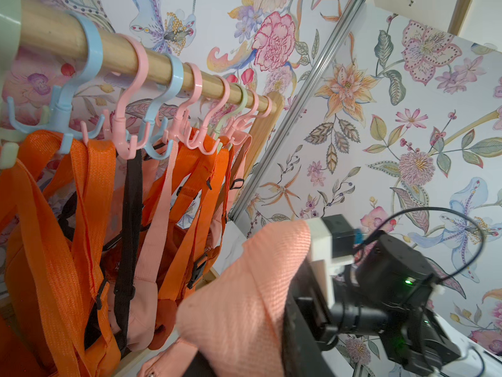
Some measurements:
### If this photo were flipped upside down, would the blue hook located at (61, 96) appear below the strap located at (133, 186)? Answer in JSON.
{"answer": "yes"}

### Rotate the picture 90 degrees clockwise: which edge, bottom or top, is the blue hook located at (61, 96) now closer to? Answer in JSON.
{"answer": "top"}

### To put the strap located at (133, 186) dead centre, is aiming the camera a bit more to the left the correct fix? Answer in JSON.
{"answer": "yes"}

### Which of the image's two halves, left or right, should you print if you want the blue hook located at (61, 96) out of the print? Answer in JSON.
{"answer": "right"}

